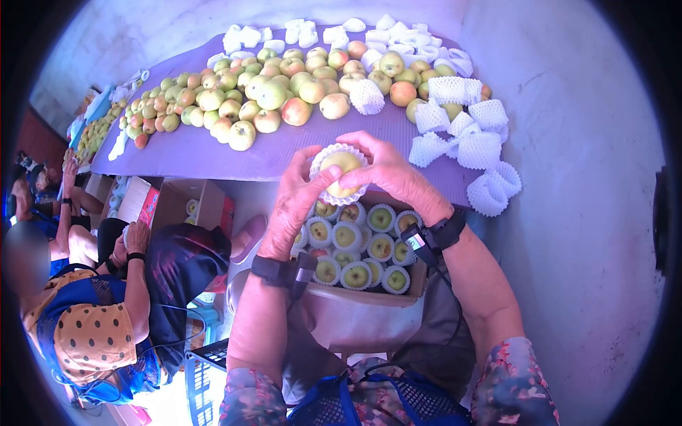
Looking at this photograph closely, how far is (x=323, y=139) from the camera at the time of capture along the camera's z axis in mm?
440

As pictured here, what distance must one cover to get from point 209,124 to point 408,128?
0.491m

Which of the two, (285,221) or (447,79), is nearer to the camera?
(285,221)

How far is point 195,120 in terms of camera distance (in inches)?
18.01

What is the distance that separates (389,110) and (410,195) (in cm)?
28.8

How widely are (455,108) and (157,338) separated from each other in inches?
35.89

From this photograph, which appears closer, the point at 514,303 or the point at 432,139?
the point at 514,303

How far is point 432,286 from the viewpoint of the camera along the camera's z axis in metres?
0.360

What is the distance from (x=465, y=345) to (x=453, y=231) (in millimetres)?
209

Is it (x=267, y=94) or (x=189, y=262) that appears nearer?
(x=267, y=94)

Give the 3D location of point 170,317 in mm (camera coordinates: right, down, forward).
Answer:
(-435, 252, 397)

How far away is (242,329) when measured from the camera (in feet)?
0.819

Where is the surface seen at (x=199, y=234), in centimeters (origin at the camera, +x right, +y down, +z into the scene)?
(-37.4, 3.7, 50.1)

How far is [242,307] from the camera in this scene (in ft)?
0.853

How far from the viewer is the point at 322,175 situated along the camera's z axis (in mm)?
267

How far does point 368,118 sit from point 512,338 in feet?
1.570

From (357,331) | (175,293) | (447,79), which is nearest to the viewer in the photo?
(447,79)

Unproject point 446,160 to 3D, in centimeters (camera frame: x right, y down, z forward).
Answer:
(22.3, -12.5, 40.0)

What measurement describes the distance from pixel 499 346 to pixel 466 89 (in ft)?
1.532

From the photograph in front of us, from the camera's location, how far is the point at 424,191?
0.254 meters

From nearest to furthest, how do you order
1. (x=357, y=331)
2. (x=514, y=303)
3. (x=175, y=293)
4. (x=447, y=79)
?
1. (x=514, y=303)
2. (x=447, y=79)
3. (x=175, y=293)
4. (x=357, y=331)

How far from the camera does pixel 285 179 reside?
0.283 metres

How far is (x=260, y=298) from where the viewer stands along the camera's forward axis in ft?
0.856
